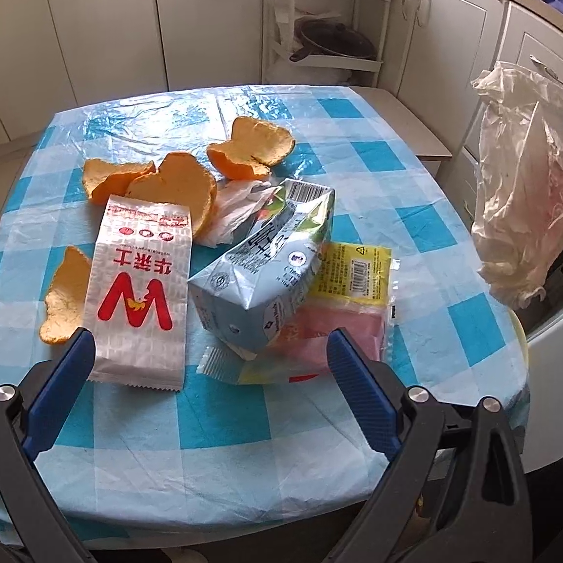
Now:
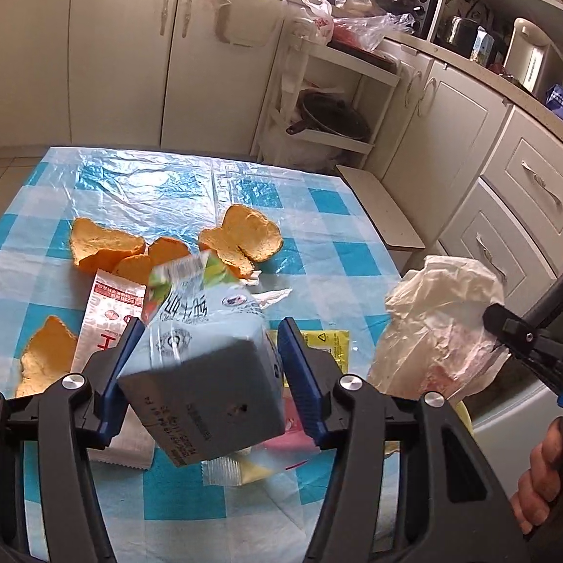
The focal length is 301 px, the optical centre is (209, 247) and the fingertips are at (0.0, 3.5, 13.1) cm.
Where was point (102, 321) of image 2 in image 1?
[116, 238]
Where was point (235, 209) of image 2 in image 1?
[241, 121]
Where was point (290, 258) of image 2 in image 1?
[307, 161]
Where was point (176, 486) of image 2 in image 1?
[212, 406]
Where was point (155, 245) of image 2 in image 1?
[164, 162]
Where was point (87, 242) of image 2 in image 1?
[98, 178]
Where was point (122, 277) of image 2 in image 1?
[135, 198]
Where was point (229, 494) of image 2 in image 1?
[272, 410]
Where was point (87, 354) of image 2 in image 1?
[104, 269]
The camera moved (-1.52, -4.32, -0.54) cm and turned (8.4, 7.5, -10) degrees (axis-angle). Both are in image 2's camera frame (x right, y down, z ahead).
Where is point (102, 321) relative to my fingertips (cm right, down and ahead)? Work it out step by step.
In image 1: (116, 238)
Lens distortion: too large to triangulate
Depth by eye ≈ 19.5 cm
Right of the camera ≈ -7.4 cm
Down from the camera ≈ 5.2 cm
From the fingertips = (right, down, depth) - fingertips = (-7.4, 5.2, 19.5) - (0.0, 3.5, 13.1) = (-7.4, 1.7, 6.4) cm
Between the fingers? no
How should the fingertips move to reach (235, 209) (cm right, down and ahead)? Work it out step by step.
In image 1: (241, 121)
Lens distortion: too large to triangulate
Depth by eye ≈ 32.4 cm
Right of the camera = (x - centre x) × depth / focal length = (235 - 209) × 32.4 / 301 = 2.8 cm
Down from the camera = (y - centre y) × depth / focal length = (209 - 247) × 32.4 / 301 = -4.1 cm
From the fingertips = (right, down, depth) - fingertips = (2.8, -4.1, 32.4) - (0.0, 3.5, 13.1) = (2.8, -7.6, 19.3) cm
Between the fingers? no
